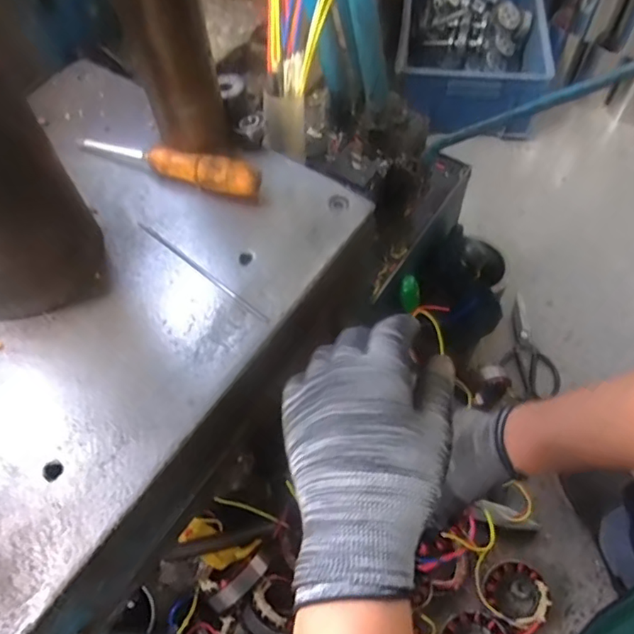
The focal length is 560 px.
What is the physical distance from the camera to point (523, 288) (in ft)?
3.243

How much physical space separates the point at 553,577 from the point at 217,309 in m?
0.626

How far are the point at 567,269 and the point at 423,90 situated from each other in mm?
449

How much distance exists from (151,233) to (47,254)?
0.095m

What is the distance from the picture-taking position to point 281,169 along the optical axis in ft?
1.790

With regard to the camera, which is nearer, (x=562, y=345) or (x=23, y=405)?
(x=23, y=405)

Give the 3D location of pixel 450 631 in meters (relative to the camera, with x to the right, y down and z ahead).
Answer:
(0.172, 0.406, 0.682)

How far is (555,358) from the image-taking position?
911 mm

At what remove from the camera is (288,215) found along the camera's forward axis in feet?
1.709

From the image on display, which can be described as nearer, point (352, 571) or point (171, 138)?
point (352, 571)

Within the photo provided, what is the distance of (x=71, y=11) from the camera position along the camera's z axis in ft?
2.644

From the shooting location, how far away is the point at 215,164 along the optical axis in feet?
1.695

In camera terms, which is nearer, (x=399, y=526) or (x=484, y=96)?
(x=399, y=526)

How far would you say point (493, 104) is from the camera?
3.607 ft

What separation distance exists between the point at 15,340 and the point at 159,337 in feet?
0.374

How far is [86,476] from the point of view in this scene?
0.402 metres

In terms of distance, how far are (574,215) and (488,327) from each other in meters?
0.507

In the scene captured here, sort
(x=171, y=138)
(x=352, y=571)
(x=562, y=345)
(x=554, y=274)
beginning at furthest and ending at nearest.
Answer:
(x=554, y=274) → (x=562, y=345) → (x=171, y=138) → (x=352, y=571)

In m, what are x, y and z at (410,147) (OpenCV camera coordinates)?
(0.119, -0.211, 0.711)

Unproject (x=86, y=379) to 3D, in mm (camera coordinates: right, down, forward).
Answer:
(-178, 50, 443)

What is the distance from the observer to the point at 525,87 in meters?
1.063

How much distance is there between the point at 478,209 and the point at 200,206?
0.736 meters

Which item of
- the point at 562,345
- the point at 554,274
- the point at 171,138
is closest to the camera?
the point at 171,138
